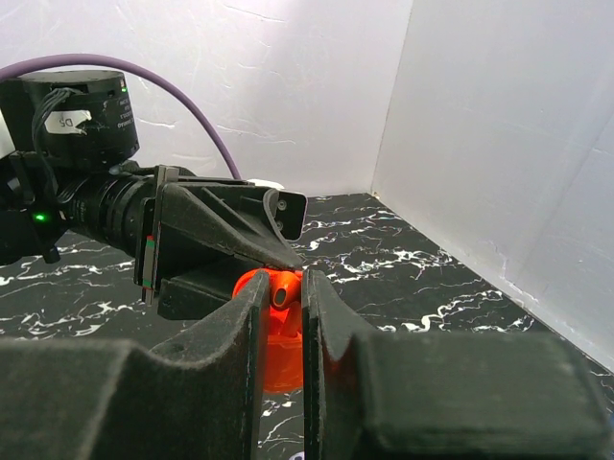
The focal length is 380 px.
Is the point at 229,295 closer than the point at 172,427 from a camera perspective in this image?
No

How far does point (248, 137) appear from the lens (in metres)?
0.712

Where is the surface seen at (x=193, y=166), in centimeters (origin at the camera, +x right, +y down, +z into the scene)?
(-20.9, -12.3, 69.0)

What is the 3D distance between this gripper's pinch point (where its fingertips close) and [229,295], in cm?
5.3

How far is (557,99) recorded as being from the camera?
1.723ft

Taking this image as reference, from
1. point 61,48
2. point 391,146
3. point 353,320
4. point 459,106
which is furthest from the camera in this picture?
point 391,146

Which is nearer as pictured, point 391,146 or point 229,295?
point 229,295

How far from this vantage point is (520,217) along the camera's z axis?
58.9cm

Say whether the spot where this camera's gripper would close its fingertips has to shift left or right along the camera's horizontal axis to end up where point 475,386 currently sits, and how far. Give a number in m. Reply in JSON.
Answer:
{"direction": "right", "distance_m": 0.022}

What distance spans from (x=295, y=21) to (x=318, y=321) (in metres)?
0.678

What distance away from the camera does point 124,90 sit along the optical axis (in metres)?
0.237

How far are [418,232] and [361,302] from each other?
274 millimetres

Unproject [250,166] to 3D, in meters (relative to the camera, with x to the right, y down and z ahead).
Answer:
(-0.111, -0.132, 0.742)

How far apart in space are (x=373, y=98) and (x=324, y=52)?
0.152 meters

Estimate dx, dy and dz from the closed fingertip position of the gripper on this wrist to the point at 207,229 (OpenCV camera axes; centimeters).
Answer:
(-4.1, -1.9, 3.7)

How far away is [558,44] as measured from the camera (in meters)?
0.517

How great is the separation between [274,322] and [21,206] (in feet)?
0.673

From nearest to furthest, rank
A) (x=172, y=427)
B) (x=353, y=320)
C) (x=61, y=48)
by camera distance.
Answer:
(x=172, y=427), (x=353, y=320), (x=61, y=48)

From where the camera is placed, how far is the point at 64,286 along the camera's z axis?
0.465m

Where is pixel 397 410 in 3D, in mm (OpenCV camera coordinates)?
(7, 14, 30)

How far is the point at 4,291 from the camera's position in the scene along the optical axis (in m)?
0.442

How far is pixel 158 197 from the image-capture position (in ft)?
0.643

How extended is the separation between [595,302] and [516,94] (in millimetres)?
322

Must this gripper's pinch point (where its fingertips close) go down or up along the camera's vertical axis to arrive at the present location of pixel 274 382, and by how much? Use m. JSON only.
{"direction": "down", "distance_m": 0.042}

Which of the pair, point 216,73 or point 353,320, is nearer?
point 353,320

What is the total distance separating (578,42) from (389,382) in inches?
25.22

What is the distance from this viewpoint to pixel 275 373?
14.6cm
